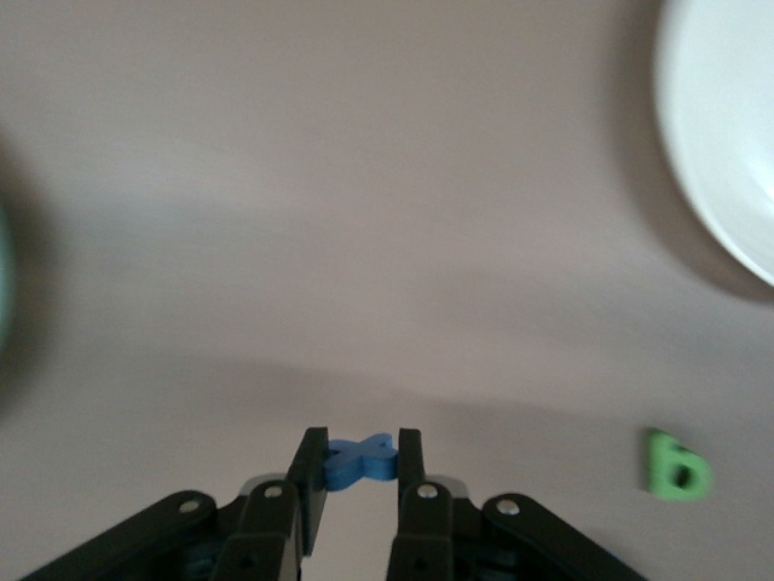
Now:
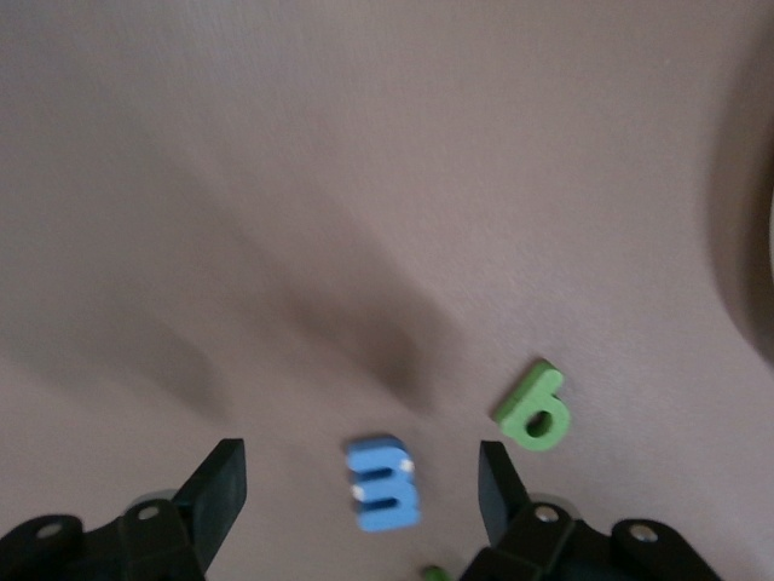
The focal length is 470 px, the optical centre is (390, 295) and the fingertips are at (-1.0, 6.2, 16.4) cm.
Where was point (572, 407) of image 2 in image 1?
[704, 462]
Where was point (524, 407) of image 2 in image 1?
[665, 466]
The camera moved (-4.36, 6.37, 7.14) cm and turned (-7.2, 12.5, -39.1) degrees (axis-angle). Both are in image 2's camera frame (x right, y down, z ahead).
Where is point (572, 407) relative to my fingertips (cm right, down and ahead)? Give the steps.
In image 1: (704, 462)
Lens distortion: small
Corrected for the turn = (704, 462) rotated by (7.2, -12.5, 39.1) degrees = (439, 498)
Disparity in x = 439 − 572 = -133 px
Pixels from centre = 439 − 390 = 49 px
Depth = (focal length × move right − pixels from centre × move ahead) ÷ disparity = (470 × (-4.36) − 49 × 7.14) ÷ (-133) = (-2049.2 − 349.86) ÷ (-133) = -2399.06 ÷ (-133) = 18.0 cm
Right of the camera = (x − centre x) × depth ÷ focal length = (572 − 390) × 18.0 ÷ 470 = 7.0 cm
Down from the camera = (y − centre y) × depth ÷ focal length = (407 − 295) × 18.0 ÷ 470 = 4.3 cm
Offset = (right, down, depth) − fingertips = (7.0, 4.3, 18.0) − (-1.0, 6.2, 16.4) = (8.0, -1.9, 1.6) cm
Between the fingers? no
